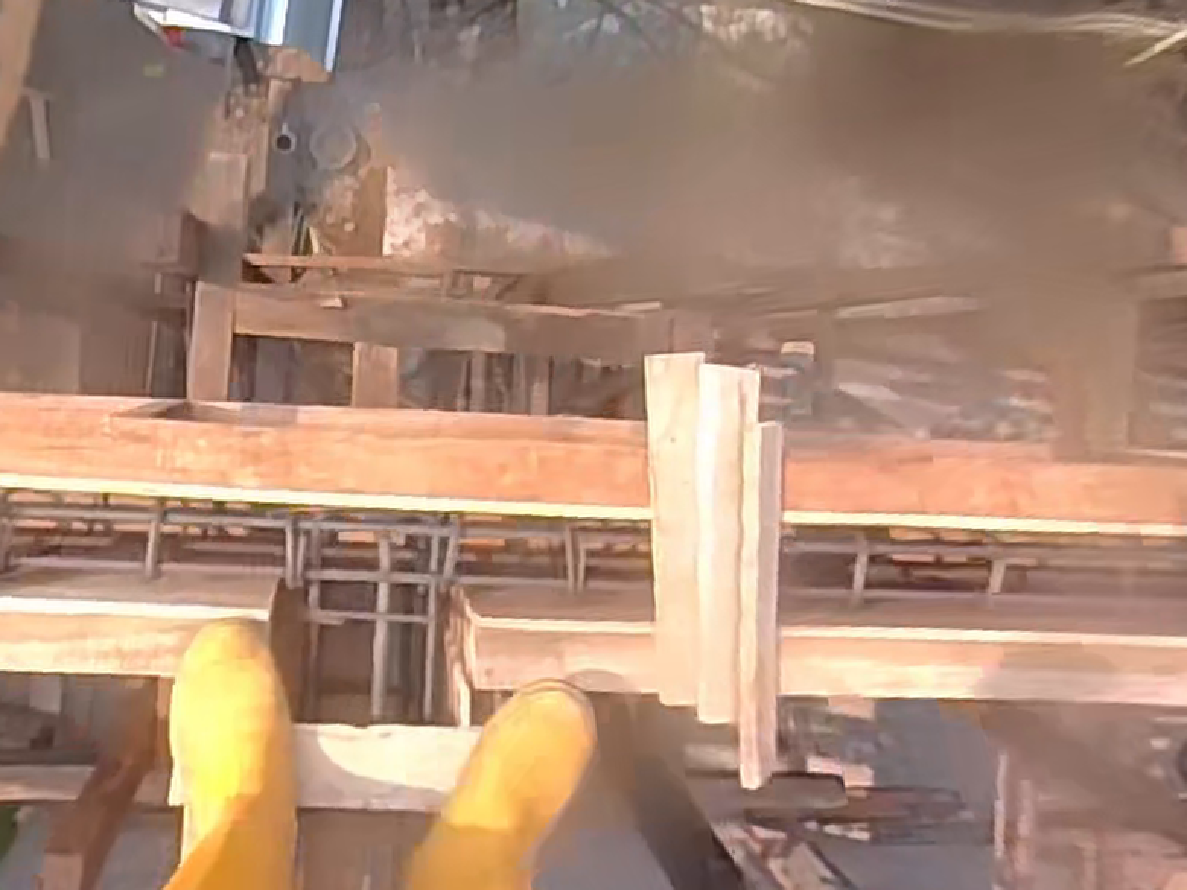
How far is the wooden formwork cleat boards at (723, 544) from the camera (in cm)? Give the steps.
Edges: (731, 366), (745, 788)
Real size ≈ 41.7 cm
Size in pixels = √((745 - 731)² + (788 - 366)²) = 422 px
Focal length ≈ 1140 px
Depth = focal length × real size / size in pixels = 1140 × 41.7 / 422 = 112.6 cm
